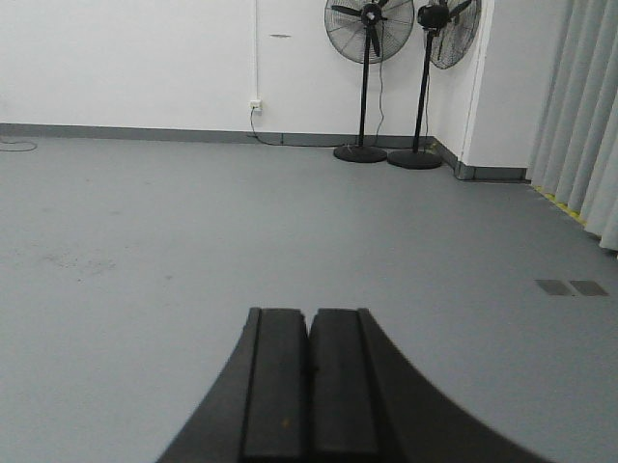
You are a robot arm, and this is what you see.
How far from the camera would you say the white wall at (126, 58) is, in feet? Number only. 11.7
Straight-line distance, the white wall at (126, 58) to the surface at (35, 237), in feet? Number only. 6.2
Find the distance between the surface at (53, 149) and the camera. Give it in feet. Number only. 11.3
Check which of the surface at (610, 268) and the surface at (172, 314) is farther from the camera. surface at (610, 268)
Is it the surface at (579, 258) or the surface at (162, 182) that's farther from the camera? surface at (162, 182)
the depth at the surface at (383, 122), in feet? Number only. 12.2
Distance of the surface at (610, 268) relative to the surface at (172, 314), in feet? Number only. 6.1
